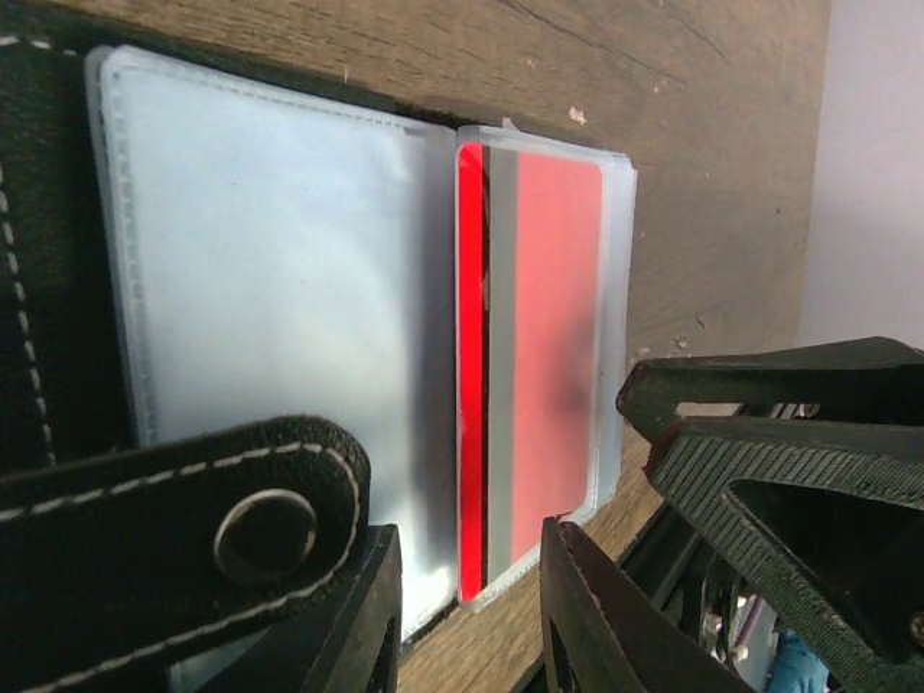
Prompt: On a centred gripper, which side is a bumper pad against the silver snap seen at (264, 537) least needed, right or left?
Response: Right.

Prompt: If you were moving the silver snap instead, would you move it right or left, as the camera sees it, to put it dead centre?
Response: Right.

